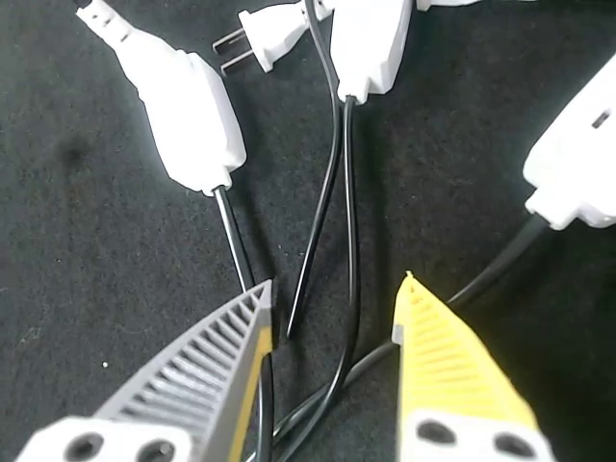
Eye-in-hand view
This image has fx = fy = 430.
1. Tell me the distance from the viewpoint to the long white inline socket near (188, 115).
1: 167 mm
2: 80 mm
1
2. distance camera the spot at pixel (149, 69)
1: 159 mm
2: 309 mm
1
3. I need to know if the spot at pixel (165, 444) is closer than 160 mm to the camera.
1: No
2: Yes
2
4. How far does the camera sit from the spot at pixel (203, 33)?
1: 108 mm
2: 375 mm
3: 201 mm
3
5. distance from camera to the spot at pixel (295, 14)?
1: 39 mm
2: 350 mm
3: 168 mm
4: 81 mm
3
6. Say the depth of the spot at pixel (351, 113).
1: 150 mm
2: 44 mm
3: 81 mm
4: 24 mm
1
7. Tell me how far into the scene the spot at pixel (403, 33) sits, measured from the camera.
1: 658 mm
2: 396 mm
3: 239 mm
4: 144 mm
4
8. Would you say the spot at pixel (479, 47) sits under 83 mm away from the camera?
1: No
2: Yes
1
